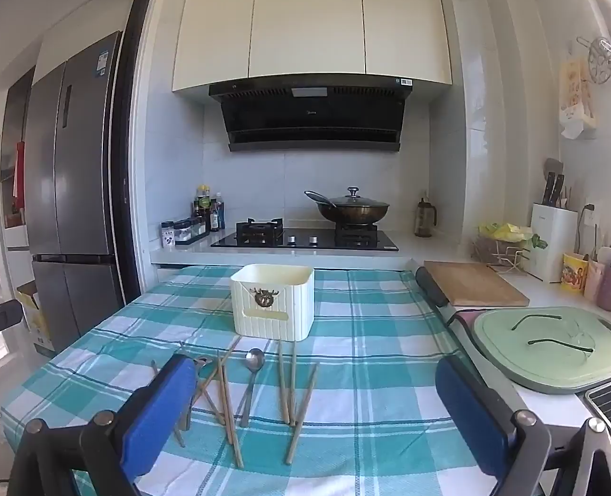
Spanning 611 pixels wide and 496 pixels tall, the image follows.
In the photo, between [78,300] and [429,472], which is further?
[78,300]

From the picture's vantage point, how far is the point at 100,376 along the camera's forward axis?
1.323ft

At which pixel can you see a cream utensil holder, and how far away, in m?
(273,303), 0.558 m

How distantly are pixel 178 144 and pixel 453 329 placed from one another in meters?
1.362

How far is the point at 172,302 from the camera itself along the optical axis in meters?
0.749

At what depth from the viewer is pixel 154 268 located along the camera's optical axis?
3.634ft

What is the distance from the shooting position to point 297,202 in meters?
1.569

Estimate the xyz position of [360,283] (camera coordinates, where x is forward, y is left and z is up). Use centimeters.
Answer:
(89.8, -17.1, -11.1)

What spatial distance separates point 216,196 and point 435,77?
1.259 metres

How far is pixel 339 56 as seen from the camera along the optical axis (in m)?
1.029

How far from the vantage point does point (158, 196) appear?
114.0cm

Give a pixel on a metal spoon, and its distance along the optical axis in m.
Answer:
(254, 361), 0.479 m

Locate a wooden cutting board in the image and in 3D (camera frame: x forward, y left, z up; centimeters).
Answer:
(471, 290), at (61.7, -40.1, -9.7)

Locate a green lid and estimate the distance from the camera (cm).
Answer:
(556, 349), 33.3 cm

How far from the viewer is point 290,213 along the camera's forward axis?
5.205ft

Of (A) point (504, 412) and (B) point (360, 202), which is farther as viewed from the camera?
(B) point (360, 202)

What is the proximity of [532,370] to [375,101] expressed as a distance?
1253mm

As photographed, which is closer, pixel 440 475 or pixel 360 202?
pixel 440 475

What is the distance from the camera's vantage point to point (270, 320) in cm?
56.9

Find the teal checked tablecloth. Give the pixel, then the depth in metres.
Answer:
(367,368), 0.476 metres

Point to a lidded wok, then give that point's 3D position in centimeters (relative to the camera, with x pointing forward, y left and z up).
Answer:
(353, 209), at (114.9, -18.9, 15.3)

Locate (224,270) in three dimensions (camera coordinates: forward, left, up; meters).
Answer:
(1.015, 0.292, -0.078)

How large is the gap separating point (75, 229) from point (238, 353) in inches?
45.01
